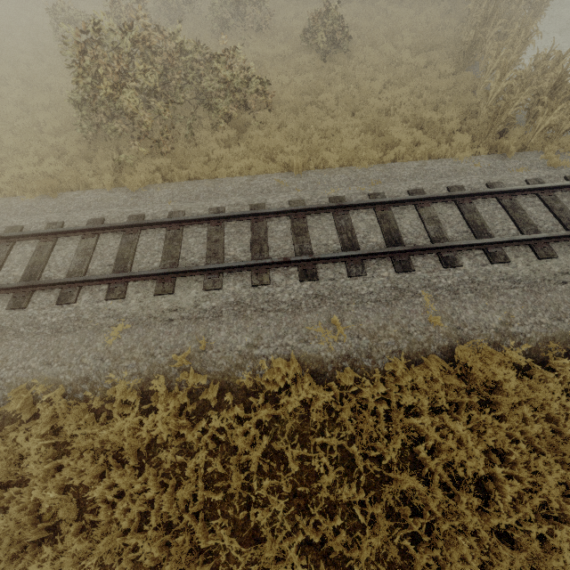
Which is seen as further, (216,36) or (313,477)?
(216,36)

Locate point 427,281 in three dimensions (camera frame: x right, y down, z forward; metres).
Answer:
(2.99, -0.07, 6.00)

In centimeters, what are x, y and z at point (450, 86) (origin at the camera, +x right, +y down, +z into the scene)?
(625, -750, 1078)

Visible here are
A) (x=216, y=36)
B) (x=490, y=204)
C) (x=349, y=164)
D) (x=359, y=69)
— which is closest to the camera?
(x=490, y=204)

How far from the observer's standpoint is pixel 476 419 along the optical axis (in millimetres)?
4949

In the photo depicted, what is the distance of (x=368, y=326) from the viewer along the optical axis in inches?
223

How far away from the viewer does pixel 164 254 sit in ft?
21.6

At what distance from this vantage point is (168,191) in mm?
8062

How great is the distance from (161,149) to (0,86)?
1060 centimetres

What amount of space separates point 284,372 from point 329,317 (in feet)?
4.77

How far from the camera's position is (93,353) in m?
5.60

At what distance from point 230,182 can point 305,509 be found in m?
7.78

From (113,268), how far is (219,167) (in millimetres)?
4652

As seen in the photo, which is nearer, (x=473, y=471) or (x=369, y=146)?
(x=473, y=471)

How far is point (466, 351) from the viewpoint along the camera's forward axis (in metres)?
5.30

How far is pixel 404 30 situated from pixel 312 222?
1361cm

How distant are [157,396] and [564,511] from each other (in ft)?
22.3

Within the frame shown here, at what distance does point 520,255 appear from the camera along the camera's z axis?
625cm

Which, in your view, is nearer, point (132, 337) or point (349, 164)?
point (132, 337)

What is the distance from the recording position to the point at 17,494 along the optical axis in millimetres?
4801

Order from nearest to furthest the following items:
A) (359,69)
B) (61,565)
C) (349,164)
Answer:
(61,565), (349,164), (359,69)

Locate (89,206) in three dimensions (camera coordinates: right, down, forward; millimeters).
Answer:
(-5407, -2180, 7883)

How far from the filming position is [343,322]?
18.8 feet
